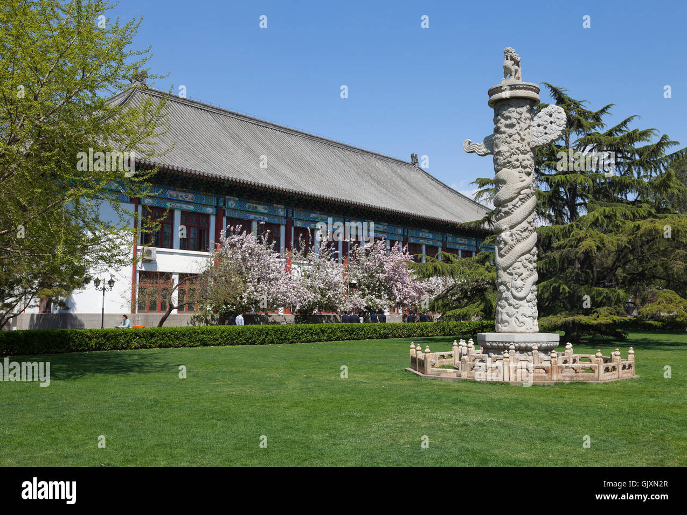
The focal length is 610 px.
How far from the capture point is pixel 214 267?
2672 centimetres

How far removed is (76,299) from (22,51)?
14.8 metres

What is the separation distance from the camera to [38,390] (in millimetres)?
11122

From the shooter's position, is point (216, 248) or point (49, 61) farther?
point (216, 248)

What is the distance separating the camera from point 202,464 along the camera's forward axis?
6081 mm

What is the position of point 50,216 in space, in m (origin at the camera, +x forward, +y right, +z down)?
(12.45, -6.03, -0.84)

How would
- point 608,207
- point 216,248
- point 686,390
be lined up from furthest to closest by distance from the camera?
1. point 216,248
2. point 608,207
3. point 686,390

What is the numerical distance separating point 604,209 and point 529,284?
12517 mm

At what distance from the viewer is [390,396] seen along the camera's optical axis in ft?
33.9

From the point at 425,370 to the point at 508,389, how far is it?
2309mm

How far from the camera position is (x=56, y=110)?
12.2m

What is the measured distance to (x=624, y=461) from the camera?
20.6 ft

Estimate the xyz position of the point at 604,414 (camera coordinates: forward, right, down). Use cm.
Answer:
(873, 378, 227)

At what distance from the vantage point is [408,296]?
116ft

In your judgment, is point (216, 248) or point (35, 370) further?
point (216, 248)

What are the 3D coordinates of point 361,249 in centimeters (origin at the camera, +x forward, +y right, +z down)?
(3475, 105, -45)

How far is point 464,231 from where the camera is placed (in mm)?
43793

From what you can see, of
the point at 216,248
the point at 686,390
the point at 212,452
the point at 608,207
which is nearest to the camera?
the point at 212,452

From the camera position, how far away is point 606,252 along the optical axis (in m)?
25.2

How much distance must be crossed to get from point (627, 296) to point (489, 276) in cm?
505

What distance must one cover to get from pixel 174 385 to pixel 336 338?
53.9 feet

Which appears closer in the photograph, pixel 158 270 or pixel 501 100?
pixel 501 100
